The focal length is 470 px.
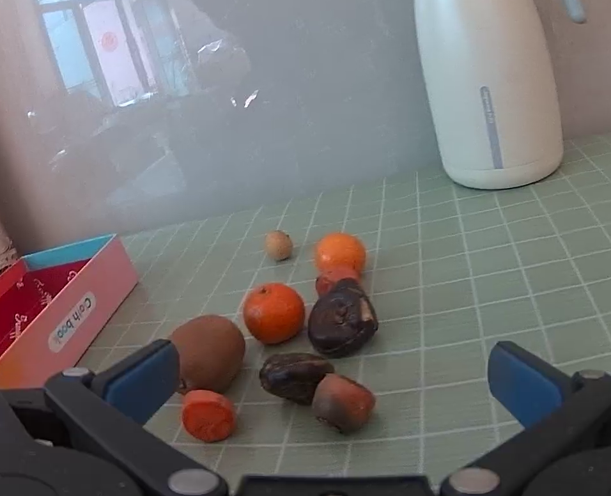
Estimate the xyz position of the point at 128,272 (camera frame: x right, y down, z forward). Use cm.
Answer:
(-18.5, 2.6, 47.3)

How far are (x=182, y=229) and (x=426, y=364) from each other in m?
0.402

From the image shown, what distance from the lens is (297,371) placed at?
0.247m

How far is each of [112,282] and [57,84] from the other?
1.225 ft

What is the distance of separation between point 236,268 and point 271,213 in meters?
0.109

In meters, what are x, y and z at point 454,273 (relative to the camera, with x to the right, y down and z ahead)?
(0.107, 0.019, 0.332)

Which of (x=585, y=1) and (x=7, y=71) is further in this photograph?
(x=7, y=71)

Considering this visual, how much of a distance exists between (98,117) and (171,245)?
243mm

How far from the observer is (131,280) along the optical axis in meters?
0.477

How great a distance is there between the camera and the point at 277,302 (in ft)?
1.024

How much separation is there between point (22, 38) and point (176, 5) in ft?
0.937

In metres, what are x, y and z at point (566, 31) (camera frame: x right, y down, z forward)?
(0.290, -0.243, 0.436)

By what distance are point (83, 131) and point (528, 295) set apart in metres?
0.630

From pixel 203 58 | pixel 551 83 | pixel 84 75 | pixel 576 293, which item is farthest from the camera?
pixel 84 75

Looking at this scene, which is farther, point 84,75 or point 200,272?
point 84,75

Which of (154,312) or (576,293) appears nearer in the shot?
(576,293)

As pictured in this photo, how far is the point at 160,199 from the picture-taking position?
0.663 metres

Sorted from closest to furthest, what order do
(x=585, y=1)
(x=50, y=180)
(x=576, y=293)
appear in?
(x=576, y=293), (x=585, y=1), (x=50, y=180)

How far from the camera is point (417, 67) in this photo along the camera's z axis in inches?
19.80

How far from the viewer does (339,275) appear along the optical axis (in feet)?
1.066

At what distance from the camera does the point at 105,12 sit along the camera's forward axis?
54.8 centimetres

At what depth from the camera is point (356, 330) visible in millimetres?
283

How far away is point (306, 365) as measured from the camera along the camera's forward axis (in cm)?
24.9
